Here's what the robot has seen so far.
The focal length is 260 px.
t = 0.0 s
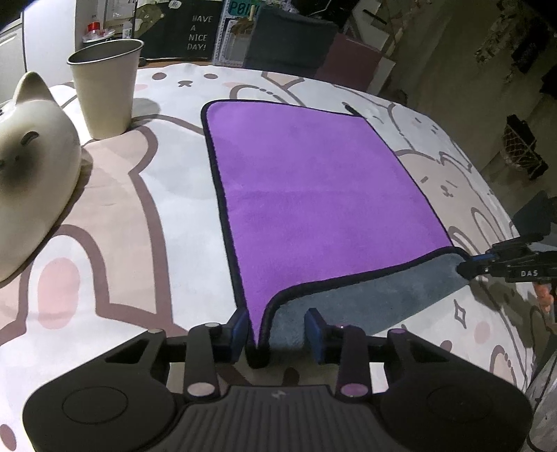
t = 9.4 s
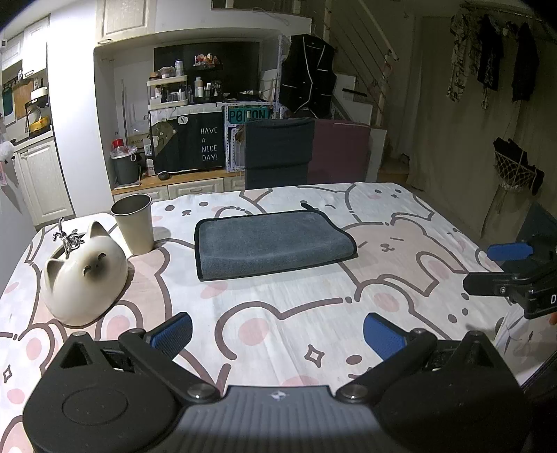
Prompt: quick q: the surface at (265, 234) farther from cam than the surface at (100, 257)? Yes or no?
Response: Yes

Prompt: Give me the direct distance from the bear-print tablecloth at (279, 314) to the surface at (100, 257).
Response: ~0.299 m

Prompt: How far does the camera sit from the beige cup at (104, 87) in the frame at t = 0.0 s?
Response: ~0.171 m

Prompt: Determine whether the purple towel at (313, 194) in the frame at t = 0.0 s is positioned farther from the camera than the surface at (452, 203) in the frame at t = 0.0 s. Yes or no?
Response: No

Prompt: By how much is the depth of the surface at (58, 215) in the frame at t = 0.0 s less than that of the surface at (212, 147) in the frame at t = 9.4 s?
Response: 1.856 m

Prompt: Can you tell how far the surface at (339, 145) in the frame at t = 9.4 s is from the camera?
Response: ~2.038 m

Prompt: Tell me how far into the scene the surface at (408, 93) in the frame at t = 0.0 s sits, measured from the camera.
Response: ~2.396 m

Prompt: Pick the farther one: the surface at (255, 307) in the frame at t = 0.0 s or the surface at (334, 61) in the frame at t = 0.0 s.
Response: The surface at (334, 61) in the frame at t = 0.0 s

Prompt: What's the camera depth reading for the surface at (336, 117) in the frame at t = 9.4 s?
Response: ~2.066 m

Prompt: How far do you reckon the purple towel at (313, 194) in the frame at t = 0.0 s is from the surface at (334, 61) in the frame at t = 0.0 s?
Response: ~1.890 m

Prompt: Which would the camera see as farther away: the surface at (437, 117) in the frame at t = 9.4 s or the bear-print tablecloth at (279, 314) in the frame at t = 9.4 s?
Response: The surface at (437, 117) in the frame at t = 9.4 s

